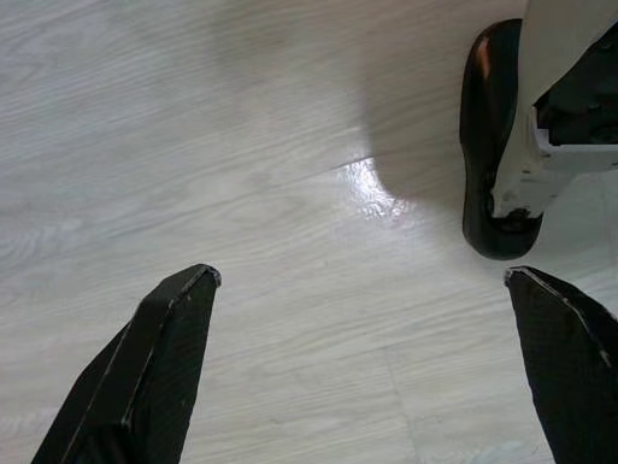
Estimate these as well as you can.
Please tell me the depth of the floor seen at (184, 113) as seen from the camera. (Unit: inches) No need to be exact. Approximately 19 in.
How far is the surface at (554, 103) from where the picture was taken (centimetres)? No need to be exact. Approximately 22 cm.
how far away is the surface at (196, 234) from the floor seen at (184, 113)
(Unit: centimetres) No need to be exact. Approximately 12 cm.
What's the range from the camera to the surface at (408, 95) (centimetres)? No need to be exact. Approximately 44 cm.
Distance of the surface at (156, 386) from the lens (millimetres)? Approximately 76 mm.
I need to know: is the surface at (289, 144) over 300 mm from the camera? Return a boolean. True
